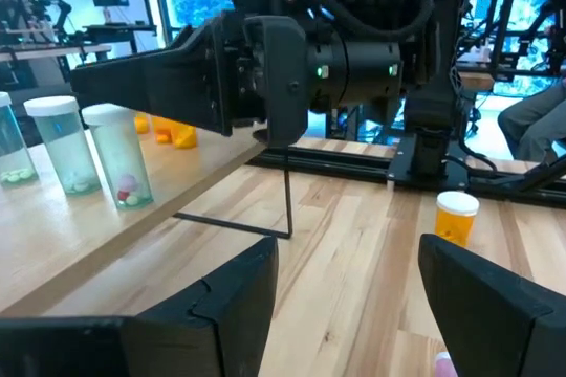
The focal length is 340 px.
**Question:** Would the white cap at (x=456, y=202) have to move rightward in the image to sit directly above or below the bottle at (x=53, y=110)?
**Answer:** No.

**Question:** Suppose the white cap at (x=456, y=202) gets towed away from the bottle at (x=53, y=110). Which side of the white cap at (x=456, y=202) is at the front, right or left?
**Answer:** Right.

